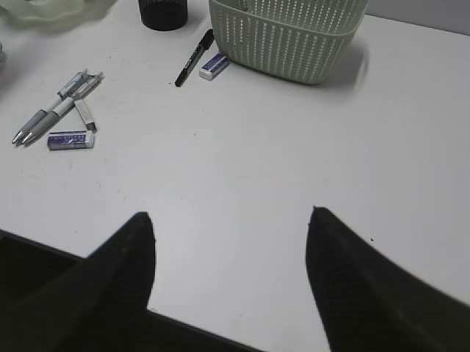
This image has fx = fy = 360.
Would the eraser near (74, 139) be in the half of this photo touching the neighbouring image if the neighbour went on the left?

Yes.

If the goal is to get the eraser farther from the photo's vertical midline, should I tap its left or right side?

Right.

